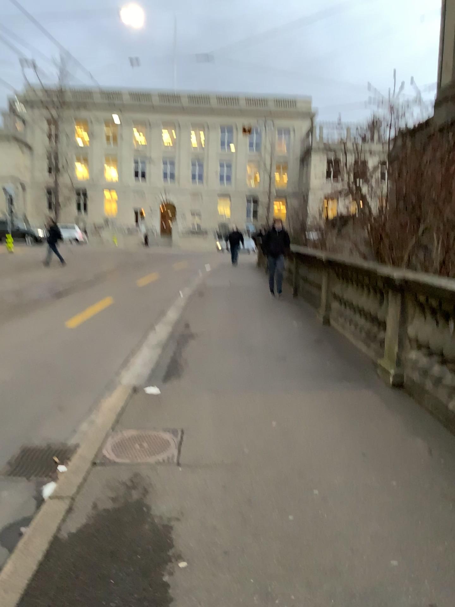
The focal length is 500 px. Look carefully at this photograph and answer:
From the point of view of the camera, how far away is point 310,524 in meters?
2.55

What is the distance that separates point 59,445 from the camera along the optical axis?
3.72 metres

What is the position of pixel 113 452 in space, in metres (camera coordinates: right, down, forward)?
(-0.75, 1.04, 3.33)

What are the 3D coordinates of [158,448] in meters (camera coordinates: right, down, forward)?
(-0.46, 1.02, 3.39)

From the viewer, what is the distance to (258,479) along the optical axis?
3000 millimetres

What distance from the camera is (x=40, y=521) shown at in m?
2.51

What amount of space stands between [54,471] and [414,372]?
313 cm

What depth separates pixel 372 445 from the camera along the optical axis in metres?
3.47

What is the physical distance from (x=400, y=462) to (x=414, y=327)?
5.56 feet

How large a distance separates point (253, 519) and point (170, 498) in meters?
0.49

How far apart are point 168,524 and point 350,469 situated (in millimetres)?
1227

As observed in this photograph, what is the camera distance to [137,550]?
2.32 m

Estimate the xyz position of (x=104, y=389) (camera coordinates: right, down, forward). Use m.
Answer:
(-1.21, 0.91, 4.98)

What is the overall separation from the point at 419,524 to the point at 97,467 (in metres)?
1.89

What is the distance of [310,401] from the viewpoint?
4398 millimetres

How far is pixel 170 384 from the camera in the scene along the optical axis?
190 inches

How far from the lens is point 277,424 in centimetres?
385
